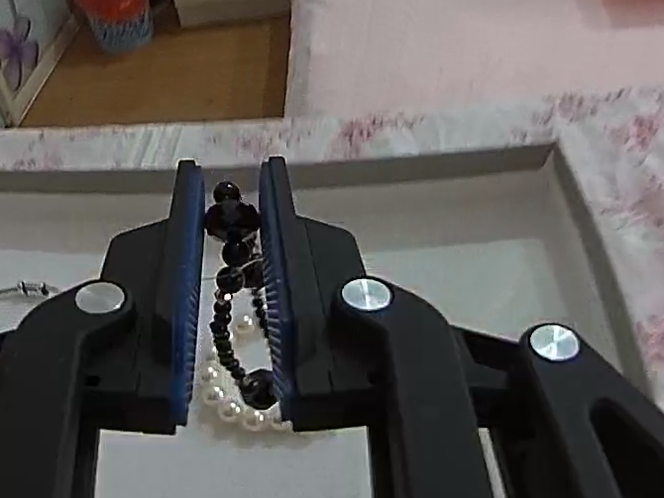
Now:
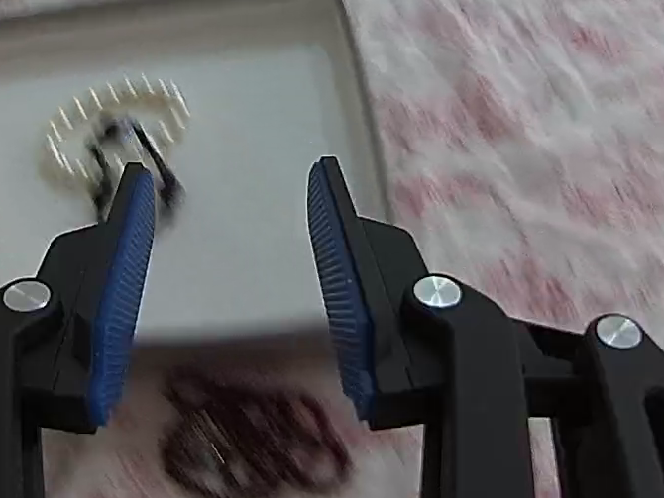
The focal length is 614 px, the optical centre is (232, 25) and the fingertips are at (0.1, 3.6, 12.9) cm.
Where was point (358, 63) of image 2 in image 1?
[611, 281]
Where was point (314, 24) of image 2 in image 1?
[527, 209]
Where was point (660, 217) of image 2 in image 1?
out of view
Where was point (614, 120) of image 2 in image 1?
out of view
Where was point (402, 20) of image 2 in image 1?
[620, 200]
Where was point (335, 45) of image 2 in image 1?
[562, 244]
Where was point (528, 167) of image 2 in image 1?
out of view
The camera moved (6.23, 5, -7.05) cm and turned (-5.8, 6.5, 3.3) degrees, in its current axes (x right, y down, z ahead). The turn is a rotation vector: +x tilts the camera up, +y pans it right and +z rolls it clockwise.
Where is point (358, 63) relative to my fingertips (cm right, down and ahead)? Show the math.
Match in image 1: (611, 281)
Lens distortion: too large to triangulate
Depth ≈ 26.3 cm
Right of the camera = (x - centre x) × depth / focal length = (358 - 232) × 26.3 / 614 = 5.4 cm
Down from the camera = (y - centre y) × depth / focal length = (63 - 25) × 26.3 / 614 = 1.6 cm
From the fingertips = (right, down, depth) - fingertips = (5.4, 1.6, 26.3) - (0.1, 3.6, 12.9) = (5.3, -2.0, 13.4) cm
Between the fingers? no
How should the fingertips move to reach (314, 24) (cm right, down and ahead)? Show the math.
Match in image 1: (527, 209)
Lens distortion: too large to triangulate
Depth ≈ 33.2 cm
Right of the camera = (x - centre x) × depth / focal length = (314 - 232) × 33.2 / 614 = 4.4 cm
Down from the camera = (y - centre y) × depth / focal length = (24 - 25) × 33.2 / 614 = -0.1 cm
From the fingertips = (right, down, depth) - fingertips = (4.4, -0.1, 33.2) - (0.1, 3.6, 12.9) = (4.3, -3.7, 20.3) cm
Between the fingers? no
